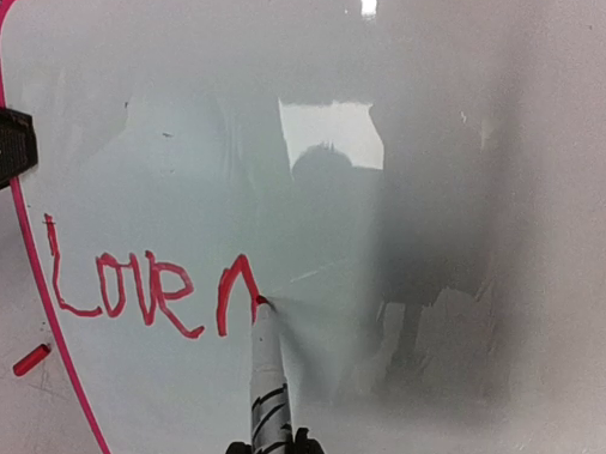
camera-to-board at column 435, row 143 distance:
104 mm
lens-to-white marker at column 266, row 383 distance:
101 mm
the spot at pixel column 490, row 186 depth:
104 mm
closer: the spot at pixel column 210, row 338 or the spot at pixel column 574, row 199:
the spot at pixel column 574, row 199
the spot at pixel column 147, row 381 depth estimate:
165 mm
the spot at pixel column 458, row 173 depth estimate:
105 mm
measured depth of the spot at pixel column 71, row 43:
119 mm
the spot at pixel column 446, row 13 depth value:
92 mm
